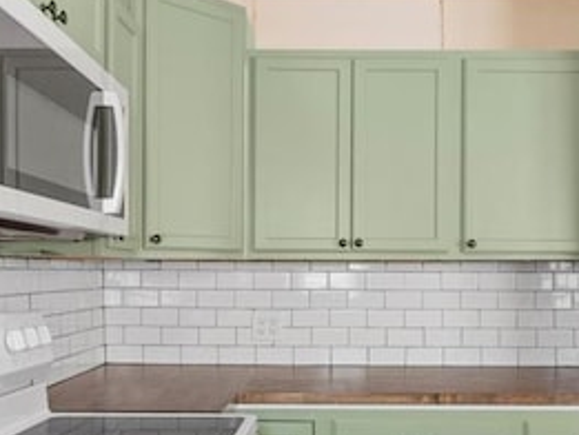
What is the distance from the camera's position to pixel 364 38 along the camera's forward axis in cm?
292

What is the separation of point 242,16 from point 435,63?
0.73 meters

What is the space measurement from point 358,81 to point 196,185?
2.32 ft

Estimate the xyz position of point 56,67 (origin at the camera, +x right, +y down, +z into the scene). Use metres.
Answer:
(-0.47, -0.30, 1.53)

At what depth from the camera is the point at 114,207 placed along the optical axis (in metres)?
1.77

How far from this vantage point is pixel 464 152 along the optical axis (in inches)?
103

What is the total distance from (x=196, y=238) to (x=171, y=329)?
0.58m

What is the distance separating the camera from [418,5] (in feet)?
9.58

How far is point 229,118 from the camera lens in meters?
2.64

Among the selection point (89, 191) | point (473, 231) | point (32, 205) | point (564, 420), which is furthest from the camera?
point (473, 231)

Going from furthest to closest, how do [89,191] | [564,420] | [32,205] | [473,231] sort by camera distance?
[473,231]
[564,420]
[89,191]
[32,205]

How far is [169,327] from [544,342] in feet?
5.00

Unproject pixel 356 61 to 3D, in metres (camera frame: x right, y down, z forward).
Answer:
(0.25, -0.56, 2.68)

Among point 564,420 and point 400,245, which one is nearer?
point 564,420

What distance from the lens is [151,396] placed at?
2.18 m

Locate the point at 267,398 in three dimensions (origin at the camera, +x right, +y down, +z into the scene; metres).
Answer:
(-0.07, 0.58, 2.26)

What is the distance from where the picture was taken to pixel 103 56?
7.08 ft

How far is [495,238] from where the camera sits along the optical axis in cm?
258

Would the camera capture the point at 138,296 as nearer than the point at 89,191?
No

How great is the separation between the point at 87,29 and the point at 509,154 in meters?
1.49

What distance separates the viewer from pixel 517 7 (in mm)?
2888

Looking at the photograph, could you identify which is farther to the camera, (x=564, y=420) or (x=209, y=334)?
(x=209, y=334)

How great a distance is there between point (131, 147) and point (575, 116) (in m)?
1.57
